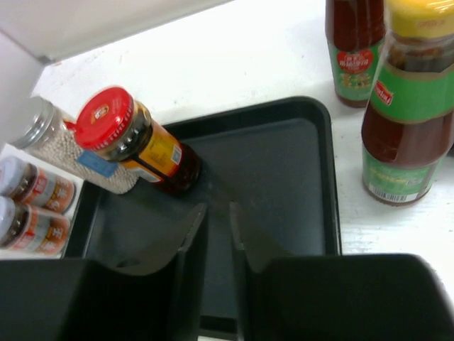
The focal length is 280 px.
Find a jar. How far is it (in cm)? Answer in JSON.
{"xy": [115, 127], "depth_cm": 23.7}
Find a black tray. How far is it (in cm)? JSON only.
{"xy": [265, 153], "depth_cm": 32.1}
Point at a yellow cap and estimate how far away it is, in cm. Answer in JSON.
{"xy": [415, 18], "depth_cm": 9.9}
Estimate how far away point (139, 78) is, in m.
0.494
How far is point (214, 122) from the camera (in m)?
0.352
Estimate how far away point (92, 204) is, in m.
0.400
